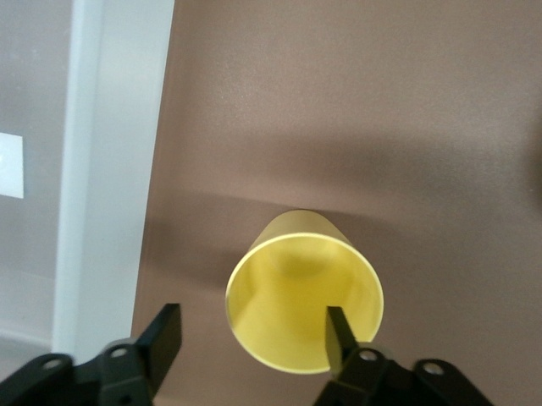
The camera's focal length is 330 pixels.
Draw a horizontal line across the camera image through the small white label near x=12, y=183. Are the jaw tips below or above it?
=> Below.
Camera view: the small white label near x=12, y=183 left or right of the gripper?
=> Left.
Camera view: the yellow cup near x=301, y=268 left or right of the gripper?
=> Right.
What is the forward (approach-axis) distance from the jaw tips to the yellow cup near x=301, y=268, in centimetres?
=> 7.6 centimetres.
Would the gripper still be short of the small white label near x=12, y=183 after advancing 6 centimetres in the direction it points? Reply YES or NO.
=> YES.
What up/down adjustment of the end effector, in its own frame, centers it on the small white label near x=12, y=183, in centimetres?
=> 7.2 centimetres up.
